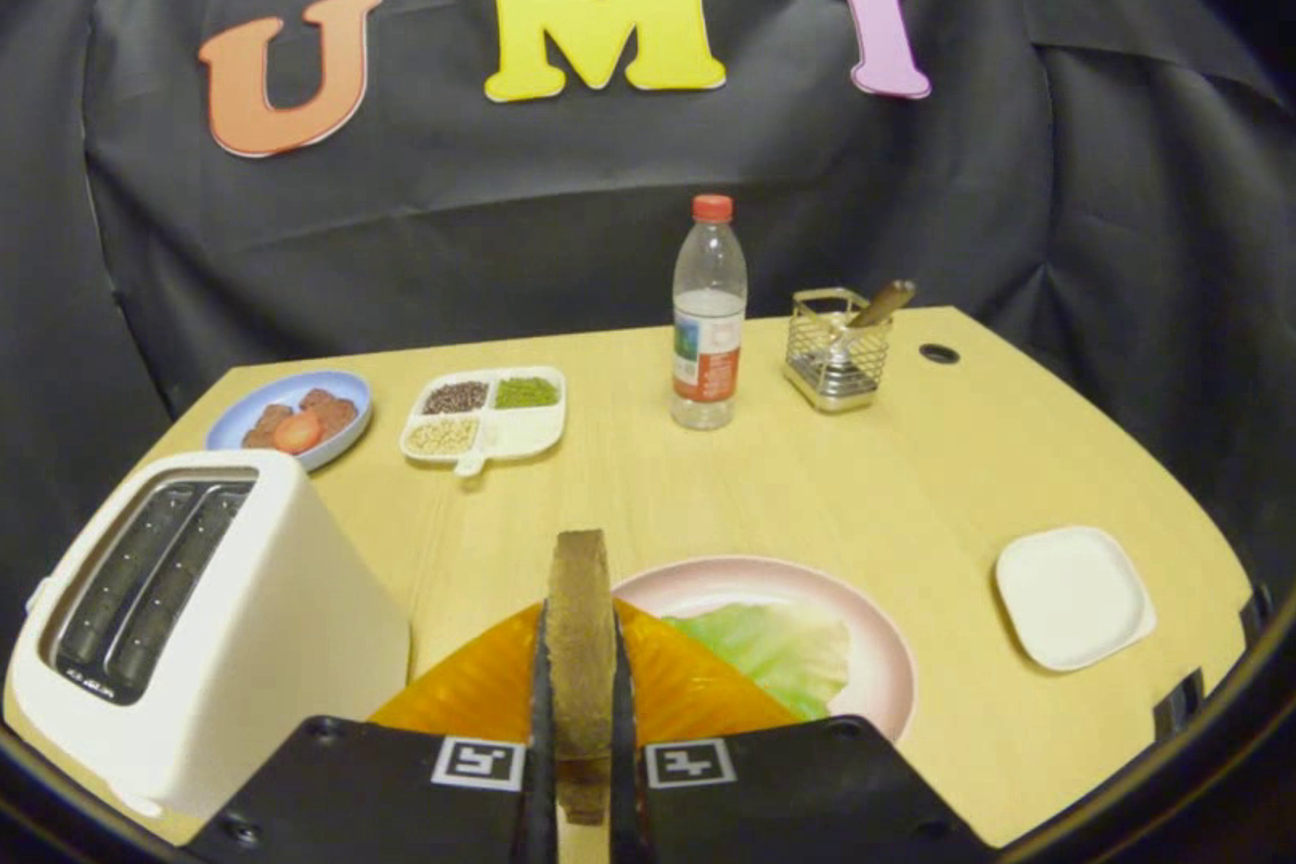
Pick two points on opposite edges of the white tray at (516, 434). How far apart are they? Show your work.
Real size ≈ 16.1 cm
Edge pixels: (403, 429), (565, 414)
Size in the image = √((565 - 403)² + (429 - 414)²) = 163 px
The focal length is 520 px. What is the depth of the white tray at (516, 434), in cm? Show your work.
Depth = focal length · real size / size in the image = 520 · 16.1 / 163 = 51.4 cm
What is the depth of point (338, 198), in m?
0.653
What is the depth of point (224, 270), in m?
0.662
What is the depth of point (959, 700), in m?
0.181
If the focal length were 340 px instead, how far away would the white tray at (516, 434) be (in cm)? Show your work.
Depth = focal length · real size / size in the image = 340 · 16.1 / 163 = 33.6 cm
